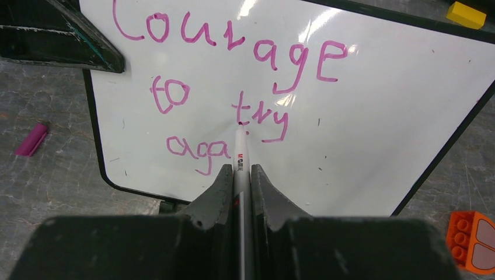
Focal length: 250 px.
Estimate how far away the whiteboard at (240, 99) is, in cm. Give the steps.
True size ≈ 28.9 cm
Opposite edges: (92, 83), (459, 124)
Apparent size = √((459 − 92)² + (124 − 83)²) = 369 px
Depth = focal length × true size / apparent size = 250 × 28.9 / 369 = 19.6 cm
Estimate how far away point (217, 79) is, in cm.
19.1
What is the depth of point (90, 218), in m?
0.034
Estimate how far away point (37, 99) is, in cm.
31.0
